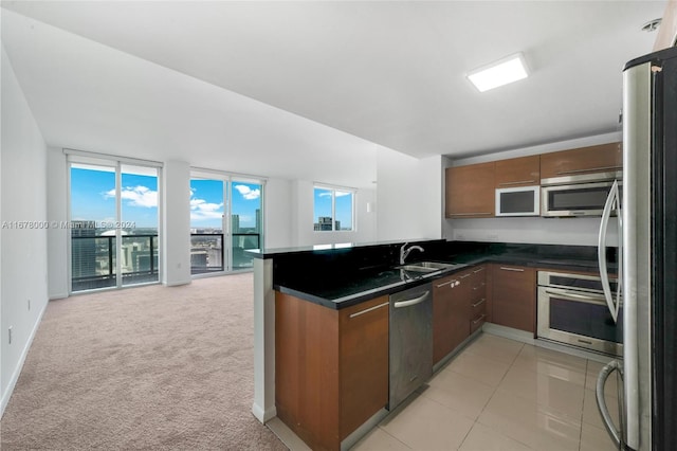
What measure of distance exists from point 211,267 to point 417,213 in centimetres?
535

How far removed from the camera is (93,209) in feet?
16.5

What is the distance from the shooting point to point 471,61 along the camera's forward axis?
174cm

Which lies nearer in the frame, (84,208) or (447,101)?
(447,101)

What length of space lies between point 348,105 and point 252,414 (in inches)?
98.1

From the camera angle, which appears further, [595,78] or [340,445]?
[595,78]

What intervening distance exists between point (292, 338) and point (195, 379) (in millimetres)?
1215

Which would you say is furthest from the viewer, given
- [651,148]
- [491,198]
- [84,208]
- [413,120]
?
[84,208]

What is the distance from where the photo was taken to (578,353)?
8.82 feet

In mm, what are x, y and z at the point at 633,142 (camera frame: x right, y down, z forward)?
(922, -260, 847)

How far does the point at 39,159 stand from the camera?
3752 millimetres

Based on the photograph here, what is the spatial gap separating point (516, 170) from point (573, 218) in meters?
0.86

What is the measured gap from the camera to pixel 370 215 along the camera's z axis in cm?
1012

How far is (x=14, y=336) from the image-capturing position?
224 cm

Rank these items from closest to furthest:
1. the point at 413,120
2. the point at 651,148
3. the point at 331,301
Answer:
the point at 651,148 < the point at 331,301 < the point at 413,120

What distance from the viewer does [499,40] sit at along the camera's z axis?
5.02 feet

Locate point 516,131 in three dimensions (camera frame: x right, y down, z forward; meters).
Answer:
(2.00, -1.05, 3.03)

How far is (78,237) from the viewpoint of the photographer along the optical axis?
4992 millimetres

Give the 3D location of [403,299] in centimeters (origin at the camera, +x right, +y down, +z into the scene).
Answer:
(45, 50, 186)

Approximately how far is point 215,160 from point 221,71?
13.6ft

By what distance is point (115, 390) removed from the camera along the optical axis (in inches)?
82.5

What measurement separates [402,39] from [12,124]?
316 centimetres

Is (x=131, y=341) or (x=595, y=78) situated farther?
(x=131, y=341)
